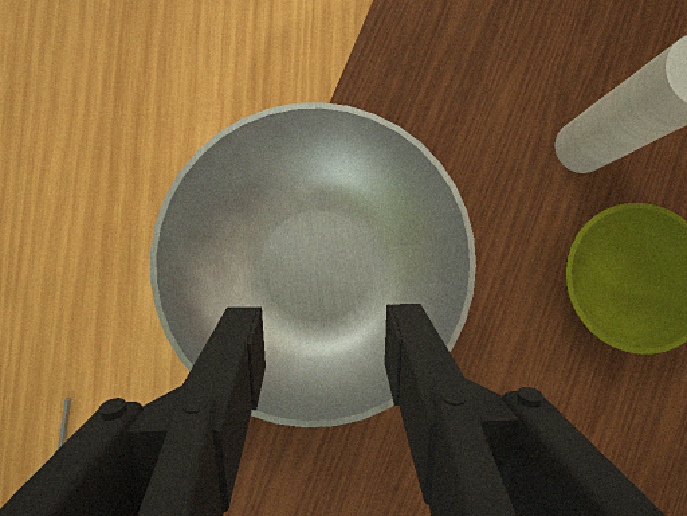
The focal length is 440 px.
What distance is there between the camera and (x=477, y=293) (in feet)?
0.829

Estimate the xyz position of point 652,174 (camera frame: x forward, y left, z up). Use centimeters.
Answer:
(26.1, -18.3, 5.0)

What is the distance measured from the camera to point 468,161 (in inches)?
10.22

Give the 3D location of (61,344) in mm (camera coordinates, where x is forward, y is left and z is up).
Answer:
(248, 159, -49)

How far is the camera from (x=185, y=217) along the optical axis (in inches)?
8.73

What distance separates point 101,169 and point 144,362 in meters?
0.114

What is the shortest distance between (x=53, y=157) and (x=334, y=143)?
167 millimetres

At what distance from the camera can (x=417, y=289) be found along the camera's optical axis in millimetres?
237

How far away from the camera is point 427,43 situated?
26.6 cm

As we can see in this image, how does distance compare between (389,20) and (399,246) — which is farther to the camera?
(389,20)

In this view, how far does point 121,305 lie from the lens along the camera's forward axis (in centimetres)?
25.1

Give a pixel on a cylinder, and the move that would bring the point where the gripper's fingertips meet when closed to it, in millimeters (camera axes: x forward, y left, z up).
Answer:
[629,114], offset (65, -134, 88)

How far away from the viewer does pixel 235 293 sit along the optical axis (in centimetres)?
24.2

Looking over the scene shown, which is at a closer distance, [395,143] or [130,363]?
[395,143]

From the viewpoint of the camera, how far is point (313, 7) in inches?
10.61

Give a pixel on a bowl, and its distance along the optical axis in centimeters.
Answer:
(313, 253), 24.9 centimeters

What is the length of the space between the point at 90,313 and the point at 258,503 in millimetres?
141

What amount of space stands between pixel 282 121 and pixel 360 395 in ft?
0.463

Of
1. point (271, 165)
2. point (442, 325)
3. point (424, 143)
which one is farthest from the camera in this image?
point (424, 143)
